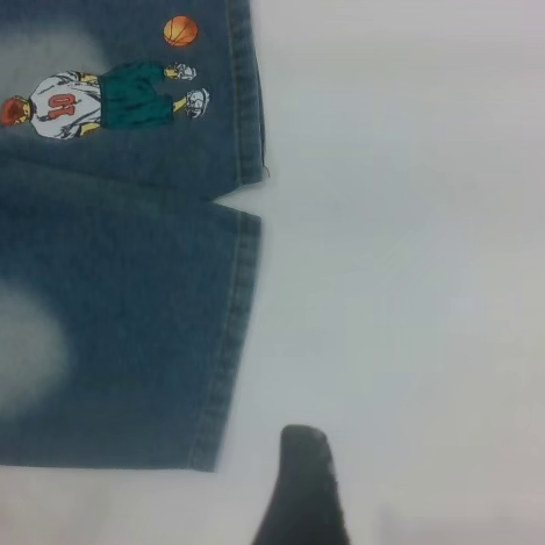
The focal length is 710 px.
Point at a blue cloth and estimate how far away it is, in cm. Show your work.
Location: (50, 318)
Opposite edges: (47, 465), (57, 170)
Apparent size = √((57 − 47)² + (465 − 170)²) = 295 px
True size ≈ 22.0 cm
Distance = focal length × true size / apparent size = 710 × 22.0 / 295 = 52.9 cm
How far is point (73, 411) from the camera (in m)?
0.494
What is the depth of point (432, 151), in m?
0.520
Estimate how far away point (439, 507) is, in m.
0.449
